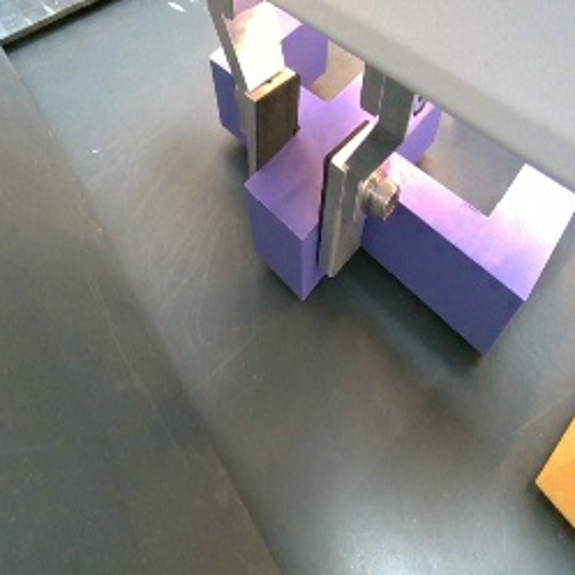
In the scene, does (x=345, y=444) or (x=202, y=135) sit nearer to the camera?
(x=345, y=444)

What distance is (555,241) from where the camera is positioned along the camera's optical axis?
0.129m

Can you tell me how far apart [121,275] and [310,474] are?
0.098 meters

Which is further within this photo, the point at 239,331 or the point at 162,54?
the point at 162,54

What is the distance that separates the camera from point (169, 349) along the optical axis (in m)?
0.148

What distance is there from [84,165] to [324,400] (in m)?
0.167

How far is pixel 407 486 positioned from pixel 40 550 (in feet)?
0.343

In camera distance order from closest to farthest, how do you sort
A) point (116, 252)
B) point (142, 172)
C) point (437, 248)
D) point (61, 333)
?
1. point (61, 333)
2. point (437, 248)
3. point (116, 252)
4. point (142, 172)

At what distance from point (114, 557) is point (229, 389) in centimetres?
6.5

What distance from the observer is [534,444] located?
12.7 centimetres

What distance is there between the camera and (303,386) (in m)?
0.139

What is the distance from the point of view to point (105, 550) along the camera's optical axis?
0.078 meters

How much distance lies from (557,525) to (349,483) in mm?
66

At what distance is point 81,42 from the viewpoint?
0.862 ft

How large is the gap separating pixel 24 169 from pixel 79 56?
0.130m

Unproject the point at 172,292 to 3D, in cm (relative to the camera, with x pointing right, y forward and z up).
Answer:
(-5.2, 16.1, -0.2)

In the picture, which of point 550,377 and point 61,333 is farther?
point 550,377

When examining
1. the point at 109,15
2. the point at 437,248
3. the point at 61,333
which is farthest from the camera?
the point at 109,15

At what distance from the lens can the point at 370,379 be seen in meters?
0.140

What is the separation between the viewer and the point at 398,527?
0.383 ft

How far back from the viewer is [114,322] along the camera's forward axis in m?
0.130

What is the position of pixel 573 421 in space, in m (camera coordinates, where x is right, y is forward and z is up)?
(0.098, 0.124, -0.034)

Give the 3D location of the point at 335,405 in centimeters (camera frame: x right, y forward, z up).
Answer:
(1.8, 13.6, -3.3)
